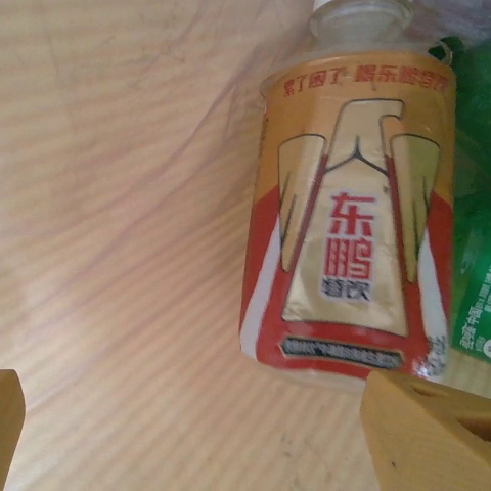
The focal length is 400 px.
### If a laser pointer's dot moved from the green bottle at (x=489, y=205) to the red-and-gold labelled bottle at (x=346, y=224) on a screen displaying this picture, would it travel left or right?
left

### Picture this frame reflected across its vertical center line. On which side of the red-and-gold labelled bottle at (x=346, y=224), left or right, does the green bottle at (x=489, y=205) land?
left

